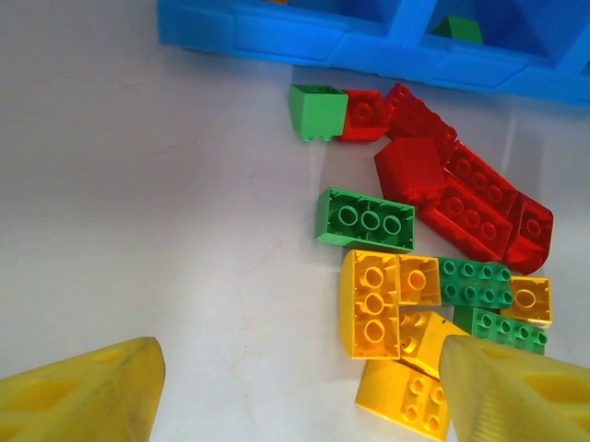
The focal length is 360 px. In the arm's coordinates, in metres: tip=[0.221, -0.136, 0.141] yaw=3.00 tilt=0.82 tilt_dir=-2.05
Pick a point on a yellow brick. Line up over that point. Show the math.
Yellow brick: at (531, 306)
Where the gripper would land: (227, 345)
Offset right in the picture ≈ 0.212 m
Offset up in the picture ≈ 0.023 m
Picture right, in the arm's axes = (cos(yaw), sin(yaw)) = (cos(3.00), sin(3.00)) = (-0.990, 0.141)
Picture up, in the arm's axes = (-sin(yaw), cos(yaw)) = (-0.141, -0.990)
Move = offset right * picture right + offset up * picture up = 0.212 * (-0.990, 0.141) + 0.023 * (-0.141, -0.990) = (-0.213, 0.007) m
Goal = tip + move = (0.221, -0.136) + (-0.213, 0.007) = (0.008, -0.129) m
Distance to move = sqrt((-0.213)^2 + 0.007^2) = 0.213 m
Lined up already (within 0.02 m)? 0.213 >= 0.02, so no
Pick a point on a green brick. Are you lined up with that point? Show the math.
Green brick: at (353, 220)
Where the gripper would land: (227, 345)
Offset right in the picture ≈ 0.073 m
Offset up in the picture ≈ 0.075 m
Picture right, in the arm's axes = (cos(yaw), sin(yaw)) = (cos(3.00), sin(3.00)) = (-0.990, 0.141)
Picture up, in the arm's axes = (-sin(yaw), cos(yaw)) = (-0.141, -0.990)
Move = offset right * picture right + offset up * picture up = 0.073 * (-0.990, 0.141) + 0.075 * (-0.141, -0.990) = (-0.083, -0.064) m
Goal = tip + move = (0.221, -0.136) + (-0.083, -0.064) = (0.138, -0.200) m
Distance to move = sqrt((-0.083)^2 + (-0.064)^2) = 0.105 m
Lined up (within 0.02 m)? 0.105 >= 0.02, so no
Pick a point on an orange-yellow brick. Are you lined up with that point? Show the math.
Orange-yellow brick: at (396, 391)
Where the gripper would land: (227, 345)
Offset right in the picture ≈ 0.099 m
Offset up in the picture ≈ -0.027 m
Picture right, in the arm's axes = (cos(yaw), sin(yaw)) = (cos(3.00), sin(3.00)) = (-0.990, 0.141)
Picture up, in the arm's axes = (-sin(yaw), cos(yaw)) = (-0.141, -0.990)
Move = offset right * picture right + offset up * picture up = 0.099 * (-0.990, 0.141) + (-0.027) * (-0.141, -0.990) = (-0.094, 0.041) m
Goal = tip + move = (0.221, -0.136) + (-0.094, 0.041) = (0.127, -0.095) m
Distance to move = sqrt((-0.094)^2 + 0.041^2) = 0.103 m
Lined up (within 0.02 m)? 0.103 >= 0.02, so no
